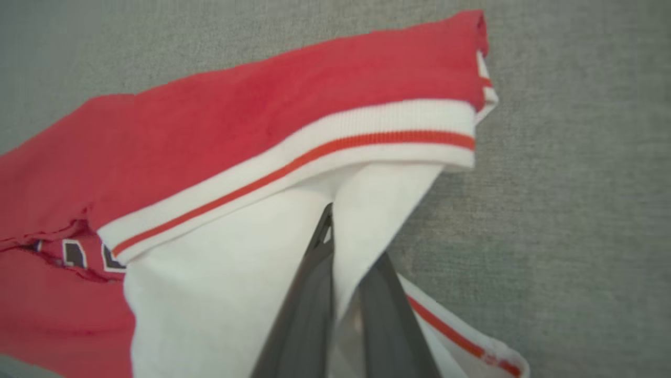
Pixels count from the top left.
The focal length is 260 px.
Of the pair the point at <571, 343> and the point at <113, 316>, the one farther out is the point at <113, 316>.
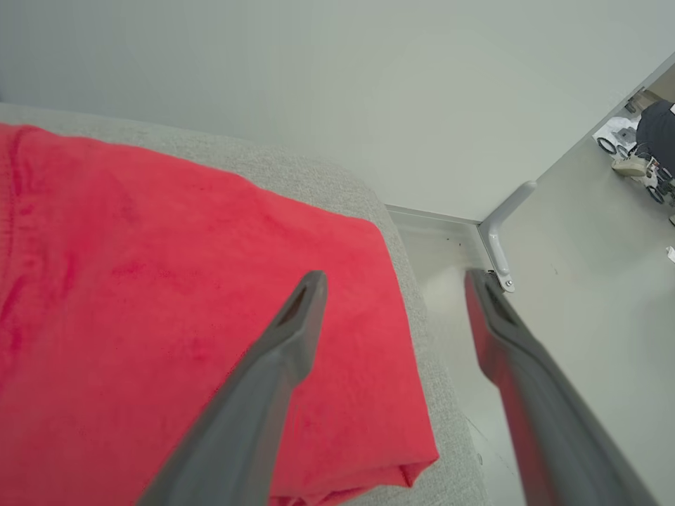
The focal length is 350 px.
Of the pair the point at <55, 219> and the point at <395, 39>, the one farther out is the point at <395, 39>.
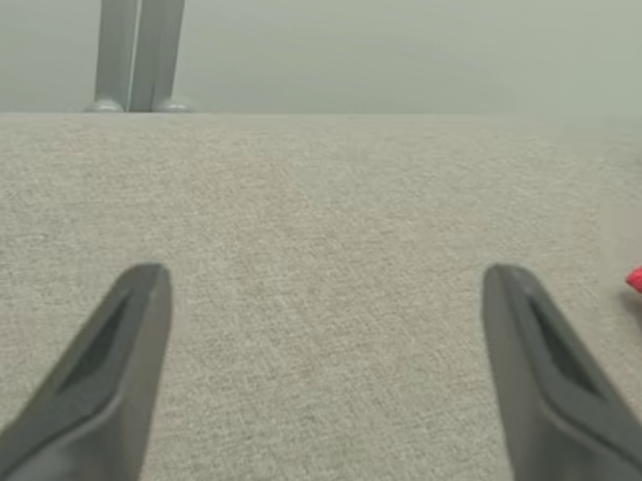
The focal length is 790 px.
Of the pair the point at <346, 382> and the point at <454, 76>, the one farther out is the point at <454, 76>.
